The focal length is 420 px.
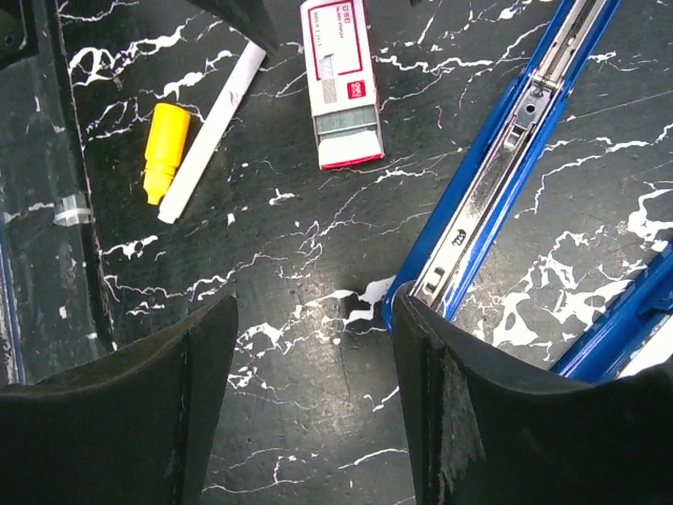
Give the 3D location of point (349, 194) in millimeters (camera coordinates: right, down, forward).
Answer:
(7, -36, 241)

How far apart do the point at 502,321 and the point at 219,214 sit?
0.176 m

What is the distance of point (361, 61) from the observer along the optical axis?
227 millimetres

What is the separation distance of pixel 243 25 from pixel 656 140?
21.2 cm

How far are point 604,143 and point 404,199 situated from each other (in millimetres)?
107

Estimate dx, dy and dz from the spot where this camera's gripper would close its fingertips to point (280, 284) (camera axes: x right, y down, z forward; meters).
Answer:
(-0.026, 0.000, 0.097)

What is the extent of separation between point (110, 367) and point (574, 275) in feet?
0.703

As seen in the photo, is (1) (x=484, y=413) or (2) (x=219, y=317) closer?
(1) (x=484, y=413)

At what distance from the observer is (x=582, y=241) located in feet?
0.700

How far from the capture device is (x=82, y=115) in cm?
28.3

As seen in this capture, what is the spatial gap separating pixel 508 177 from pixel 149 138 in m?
0.206

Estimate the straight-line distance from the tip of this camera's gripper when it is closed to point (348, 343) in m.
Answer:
0.093

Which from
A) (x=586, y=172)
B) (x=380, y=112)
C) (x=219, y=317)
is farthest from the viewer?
(x=380, y=112)

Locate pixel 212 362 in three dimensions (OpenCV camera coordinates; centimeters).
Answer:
(-3.6, 3.0, 11.8)

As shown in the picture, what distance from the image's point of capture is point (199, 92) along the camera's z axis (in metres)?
0.265

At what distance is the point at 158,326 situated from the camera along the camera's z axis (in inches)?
10.29

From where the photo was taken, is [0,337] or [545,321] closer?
[545,321]

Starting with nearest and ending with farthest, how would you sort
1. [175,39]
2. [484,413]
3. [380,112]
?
[484,413], [380,112], [175,39]

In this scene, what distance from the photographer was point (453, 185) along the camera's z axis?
22.6 centimetres

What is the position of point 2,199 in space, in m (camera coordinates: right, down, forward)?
(-0.242, -0.041, 0.296)

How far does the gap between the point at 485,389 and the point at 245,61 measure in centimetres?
24.6

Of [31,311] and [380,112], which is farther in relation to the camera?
[31,311]

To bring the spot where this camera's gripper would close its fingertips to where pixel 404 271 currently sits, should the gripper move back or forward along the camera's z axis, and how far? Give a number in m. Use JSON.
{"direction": "forward", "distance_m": 0.081}

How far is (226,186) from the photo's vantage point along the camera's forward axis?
0.257 metres

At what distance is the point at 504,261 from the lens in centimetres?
22.1

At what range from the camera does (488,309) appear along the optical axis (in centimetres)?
22.1

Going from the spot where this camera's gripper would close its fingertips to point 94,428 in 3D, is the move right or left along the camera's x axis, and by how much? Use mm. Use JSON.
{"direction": "left", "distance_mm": 26}
